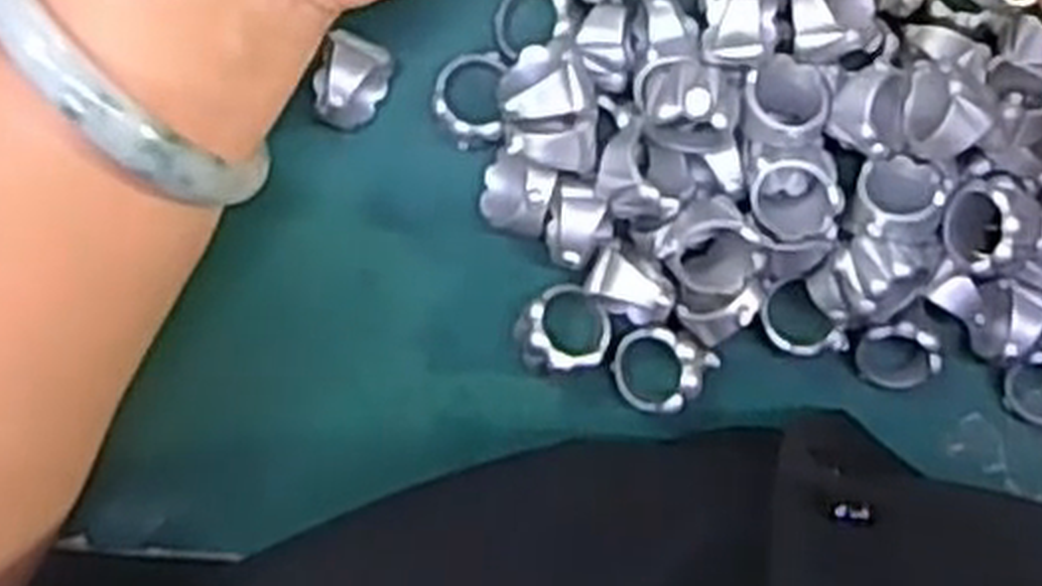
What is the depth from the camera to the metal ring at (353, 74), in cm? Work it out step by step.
Edges: (367, 39), (331, 127)
Physical span across the view ≈ 2.2 cm
Apparent span = √((367 − 331)² + (127 − 39)²) = 95 px
Focal length ≈ 1320 px
Distance = focal length × physical span ÷ apparent span = 1320 × 2.2 ÷ 95 = 30.6 cm
